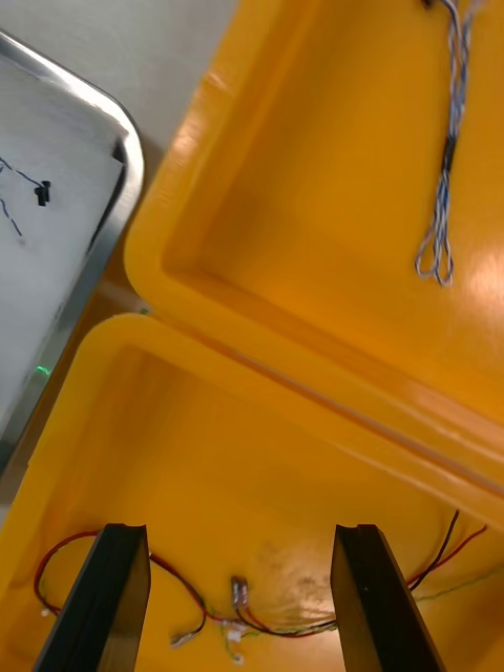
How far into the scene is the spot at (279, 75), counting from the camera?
21.7 centimeters
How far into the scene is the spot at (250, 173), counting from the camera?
23.1 centimeters
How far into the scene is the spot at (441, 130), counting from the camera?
22.1 centimeters
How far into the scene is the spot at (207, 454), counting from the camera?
26.3 centimeters
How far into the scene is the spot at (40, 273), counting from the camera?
23.9 centimeters
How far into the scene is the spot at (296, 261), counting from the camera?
23.8 centimeters
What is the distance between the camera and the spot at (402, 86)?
21.9 centimeters
